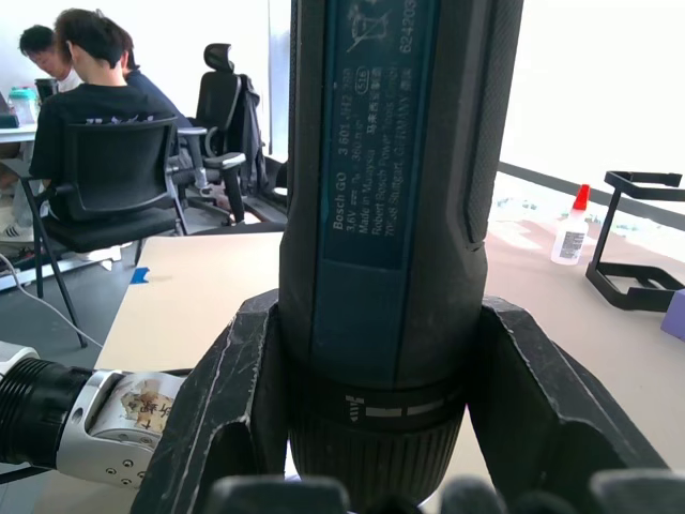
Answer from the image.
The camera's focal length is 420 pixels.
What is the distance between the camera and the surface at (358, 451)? 7.6 cm
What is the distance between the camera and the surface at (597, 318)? 48.5 cm
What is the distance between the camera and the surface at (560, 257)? 62.8 cm
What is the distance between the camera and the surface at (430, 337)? 6.7 cm
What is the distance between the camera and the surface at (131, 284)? 49.4 cm
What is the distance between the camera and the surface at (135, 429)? 21.9 cm
